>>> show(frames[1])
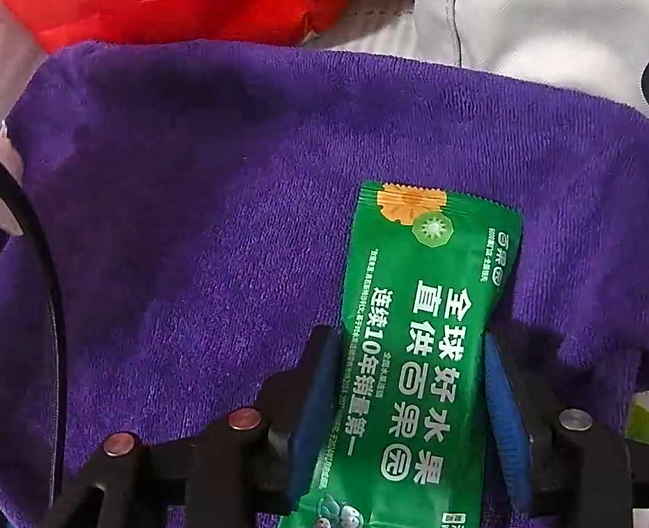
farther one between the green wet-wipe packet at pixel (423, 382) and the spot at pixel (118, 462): The green wet-wipe packet at pixel (423, 382)
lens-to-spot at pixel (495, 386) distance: 9.7 centimeters
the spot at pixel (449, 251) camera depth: 12.4 centimeters
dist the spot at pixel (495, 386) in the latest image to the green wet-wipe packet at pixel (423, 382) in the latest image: 2.2 centimeters
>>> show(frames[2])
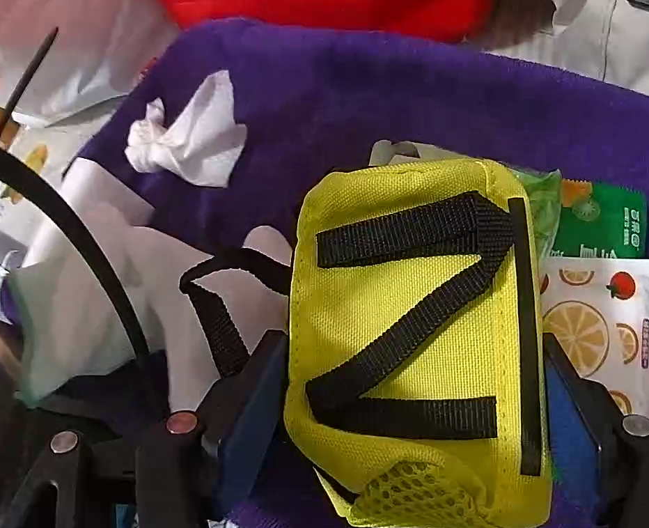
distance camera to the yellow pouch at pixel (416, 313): 10.7 centimeters
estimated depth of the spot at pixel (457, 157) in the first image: 13.5 centimeters
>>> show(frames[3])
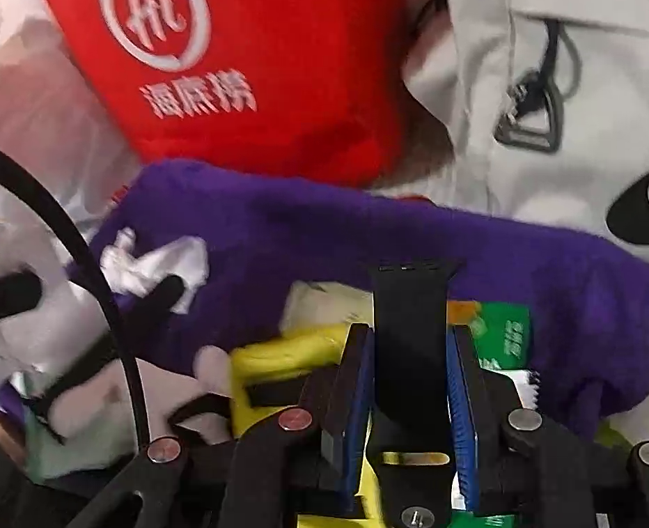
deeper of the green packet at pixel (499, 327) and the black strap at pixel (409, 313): The green packet
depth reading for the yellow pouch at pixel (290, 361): 16.5 centimeters
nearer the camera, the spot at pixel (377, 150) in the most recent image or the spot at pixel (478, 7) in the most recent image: The spot at pixel (478, 7) in the most recent image
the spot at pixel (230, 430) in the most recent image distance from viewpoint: 18.2 centimeters
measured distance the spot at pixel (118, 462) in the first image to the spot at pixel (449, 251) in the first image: 10.4 centimeters
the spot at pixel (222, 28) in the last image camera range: 20.2 centimeters
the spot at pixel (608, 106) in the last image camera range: 14.5 centimeters
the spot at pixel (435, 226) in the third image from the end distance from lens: 12.8 centimeters
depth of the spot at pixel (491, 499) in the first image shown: 9.8 centimeters
